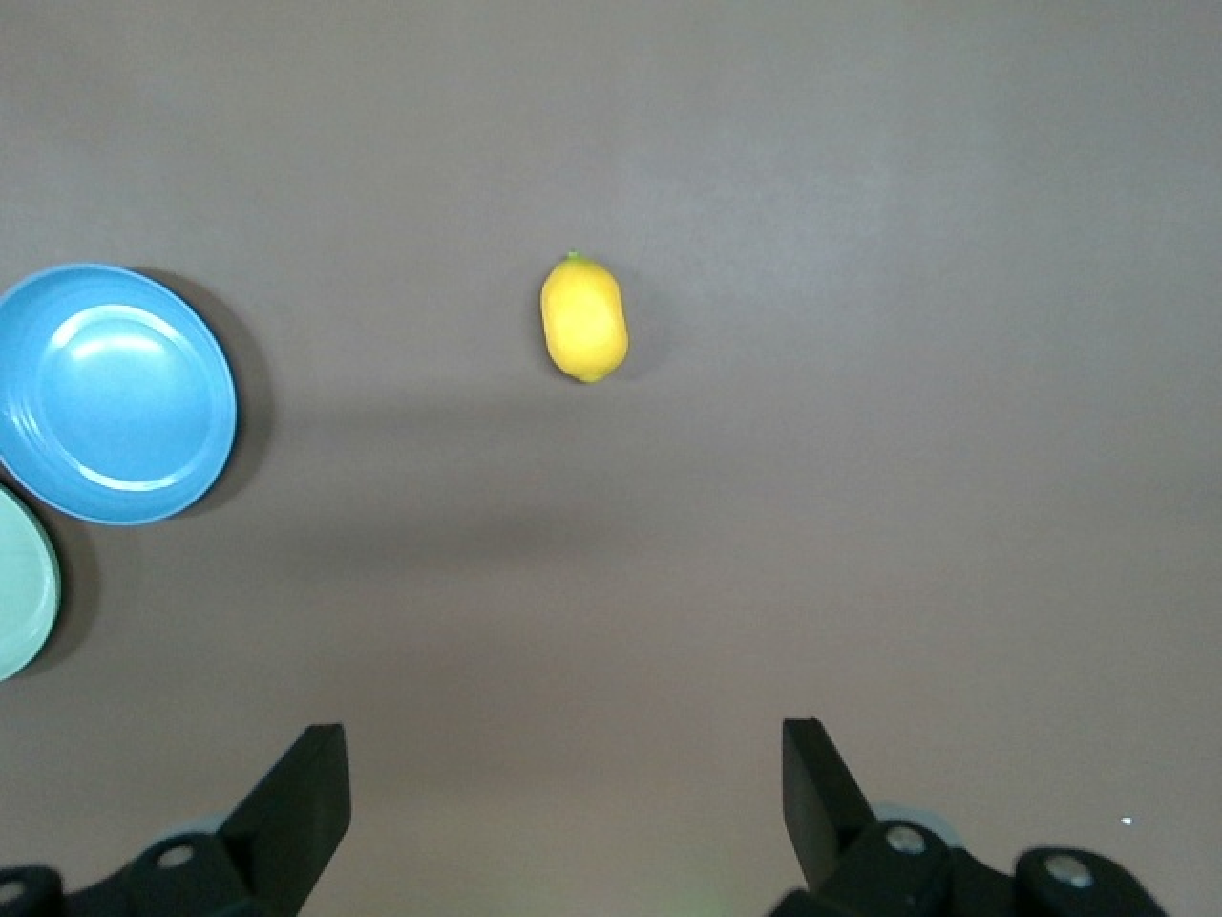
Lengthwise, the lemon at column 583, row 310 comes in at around 9 cm.
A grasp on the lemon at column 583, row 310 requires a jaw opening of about 6 cm.
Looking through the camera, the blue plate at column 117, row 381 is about 58 cm away.
